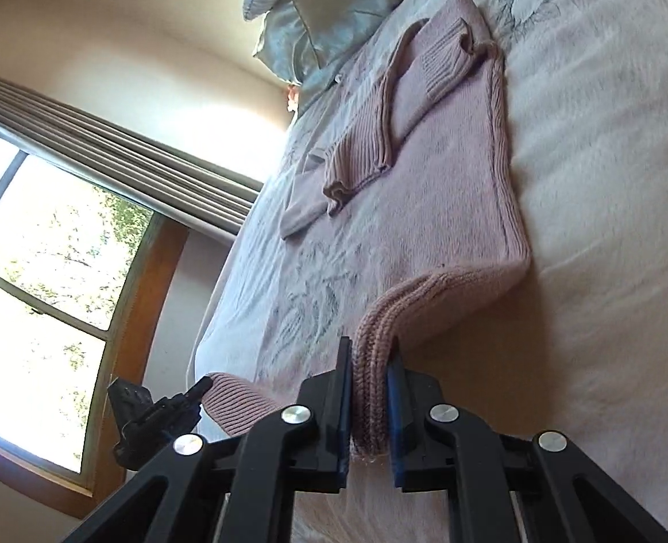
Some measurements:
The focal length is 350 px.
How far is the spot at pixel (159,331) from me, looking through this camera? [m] Roughly 1.38 m.
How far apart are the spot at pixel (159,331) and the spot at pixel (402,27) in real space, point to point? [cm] approx 142 cm
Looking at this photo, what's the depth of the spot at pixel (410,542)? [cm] Estimated at 18 cm.
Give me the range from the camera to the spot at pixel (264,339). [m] Looks like 0.52 m.
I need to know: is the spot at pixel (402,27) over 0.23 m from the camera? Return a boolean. true
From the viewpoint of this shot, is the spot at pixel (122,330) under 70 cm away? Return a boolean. false
